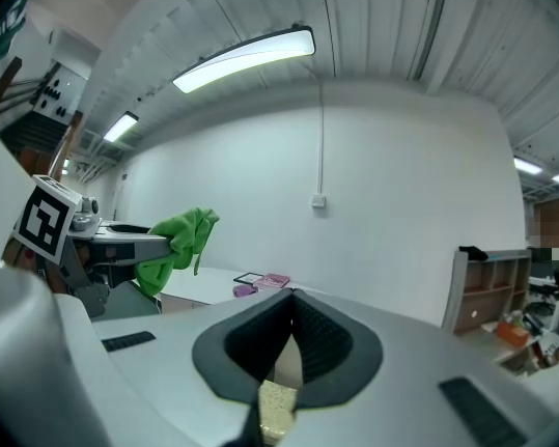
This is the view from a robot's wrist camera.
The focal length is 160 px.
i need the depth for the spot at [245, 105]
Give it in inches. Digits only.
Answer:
52.7
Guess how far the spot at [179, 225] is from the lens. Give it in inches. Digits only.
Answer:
7.3
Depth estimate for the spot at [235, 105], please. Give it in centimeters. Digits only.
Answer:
138.4
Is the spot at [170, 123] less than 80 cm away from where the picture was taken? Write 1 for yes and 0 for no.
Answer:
0
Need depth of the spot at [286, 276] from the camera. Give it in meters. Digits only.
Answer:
1.053
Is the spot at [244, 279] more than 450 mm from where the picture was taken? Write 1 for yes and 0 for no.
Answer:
1
